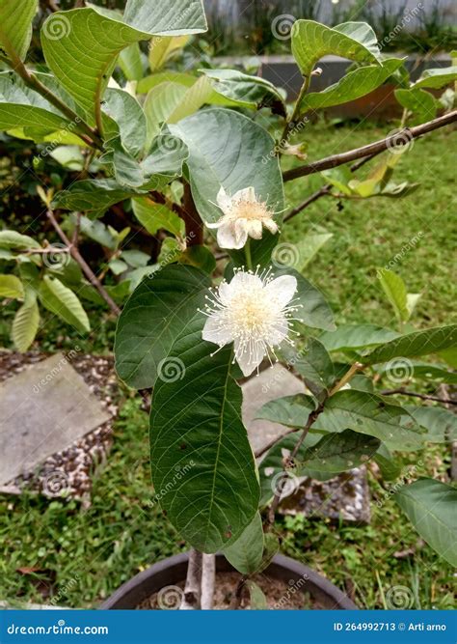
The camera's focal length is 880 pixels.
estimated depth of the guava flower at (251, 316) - 424mm.
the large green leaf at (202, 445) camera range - 403mm.
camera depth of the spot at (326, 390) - 460mm.
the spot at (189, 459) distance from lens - 403mm.
